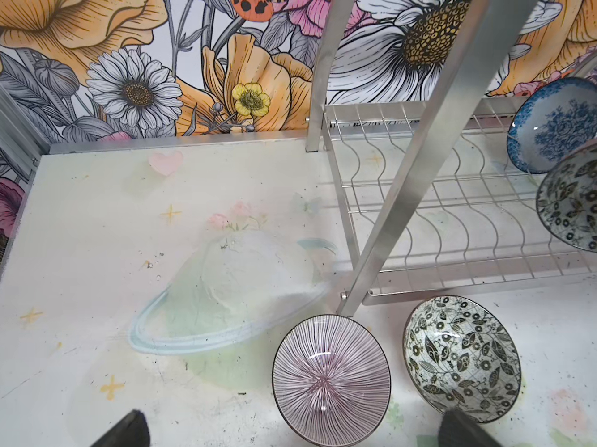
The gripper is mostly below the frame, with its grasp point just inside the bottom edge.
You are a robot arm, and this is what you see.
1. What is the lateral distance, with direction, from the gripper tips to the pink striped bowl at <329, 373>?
Right 3.9 centimetres.
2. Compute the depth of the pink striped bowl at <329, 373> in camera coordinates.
33.1 centimetres.
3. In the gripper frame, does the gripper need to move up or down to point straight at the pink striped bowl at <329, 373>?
Down.
